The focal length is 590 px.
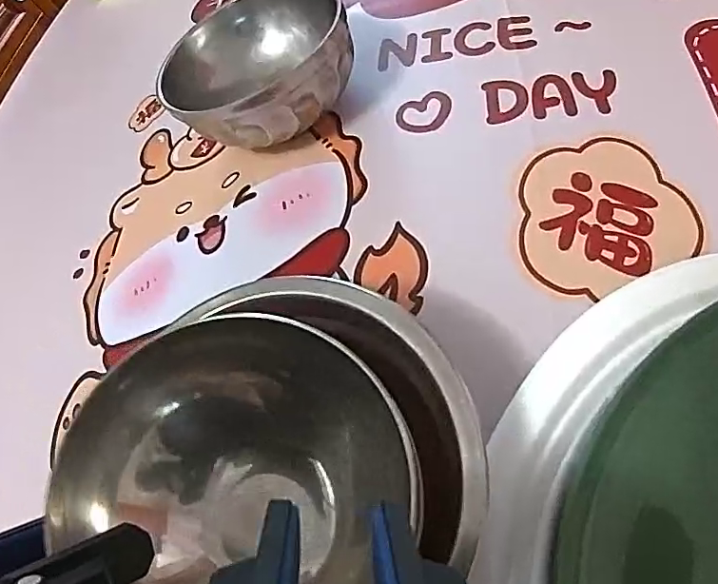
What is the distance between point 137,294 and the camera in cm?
30.9

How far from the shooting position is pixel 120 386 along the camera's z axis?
0.620ft

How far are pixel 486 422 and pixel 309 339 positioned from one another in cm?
8.0

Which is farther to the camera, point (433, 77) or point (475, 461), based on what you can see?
point (433, 77)

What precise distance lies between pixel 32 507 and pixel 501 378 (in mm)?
256

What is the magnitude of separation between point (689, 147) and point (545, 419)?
0.498 feet

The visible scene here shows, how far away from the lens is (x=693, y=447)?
149mm

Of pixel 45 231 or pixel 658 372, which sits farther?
pixel 45 231

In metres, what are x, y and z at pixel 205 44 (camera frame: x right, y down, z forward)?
(-0.088, -0.150, 0.316)

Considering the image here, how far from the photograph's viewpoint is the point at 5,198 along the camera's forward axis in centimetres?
43.6

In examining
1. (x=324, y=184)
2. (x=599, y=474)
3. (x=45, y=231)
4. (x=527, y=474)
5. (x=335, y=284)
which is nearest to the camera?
(x=599, y=474)

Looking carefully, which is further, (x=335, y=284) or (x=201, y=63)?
(x=201, y=63)

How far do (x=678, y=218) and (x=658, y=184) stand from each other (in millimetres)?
20

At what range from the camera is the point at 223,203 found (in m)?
0.32

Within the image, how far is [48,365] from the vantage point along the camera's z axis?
0.31m

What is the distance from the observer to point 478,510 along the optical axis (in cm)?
15.4

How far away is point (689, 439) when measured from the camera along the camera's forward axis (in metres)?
0.15

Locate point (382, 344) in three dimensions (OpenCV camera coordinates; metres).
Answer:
(0.008, 0.017, 0.186)

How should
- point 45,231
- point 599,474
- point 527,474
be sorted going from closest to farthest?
point 599,474 → point 527,474 → point 45,231

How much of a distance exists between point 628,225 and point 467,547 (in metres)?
0.15

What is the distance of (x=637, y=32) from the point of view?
275 millimetres

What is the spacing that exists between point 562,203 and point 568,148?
3.2cm

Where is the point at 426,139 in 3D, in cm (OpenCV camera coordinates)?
(3.4, -7.8, 28.7)
